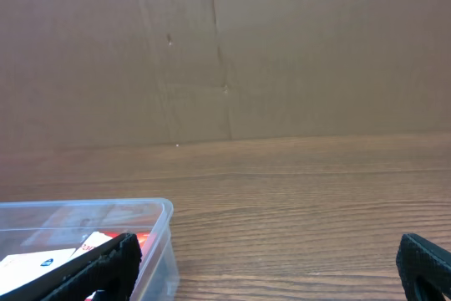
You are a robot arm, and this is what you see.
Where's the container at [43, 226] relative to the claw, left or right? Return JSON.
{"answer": "left"}
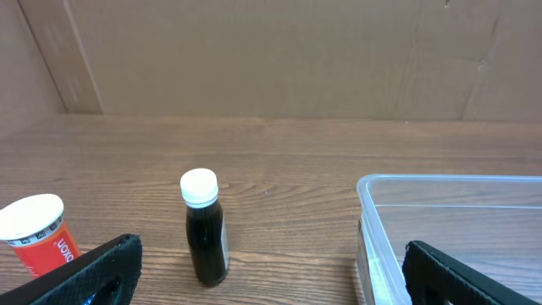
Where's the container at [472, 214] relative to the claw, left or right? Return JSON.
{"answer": "right"}
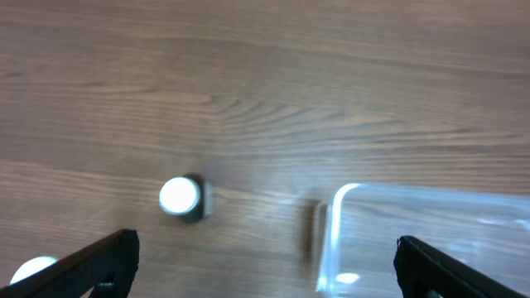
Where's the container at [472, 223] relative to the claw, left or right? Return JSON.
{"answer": "right"}
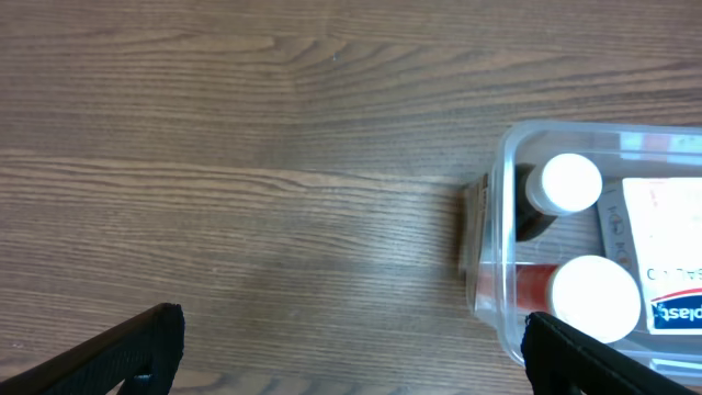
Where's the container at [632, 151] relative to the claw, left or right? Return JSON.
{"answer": "right"}
